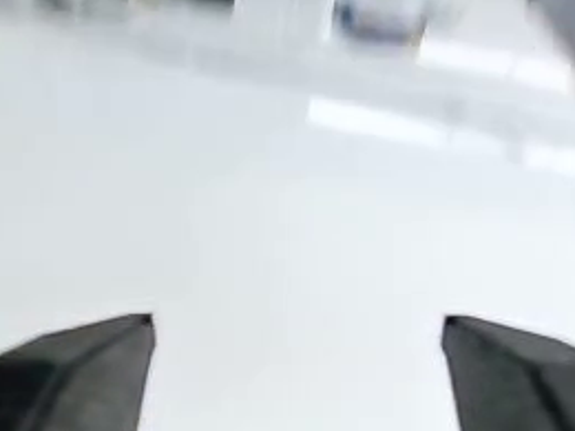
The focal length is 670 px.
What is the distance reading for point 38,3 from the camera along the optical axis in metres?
0.640

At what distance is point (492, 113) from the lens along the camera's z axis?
0.597 meters

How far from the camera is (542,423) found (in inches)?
2.61

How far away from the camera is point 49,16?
0.622m

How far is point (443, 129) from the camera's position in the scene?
1.806 feet

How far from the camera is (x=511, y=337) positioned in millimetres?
83

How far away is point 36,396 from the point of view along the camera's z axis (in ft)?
0.212
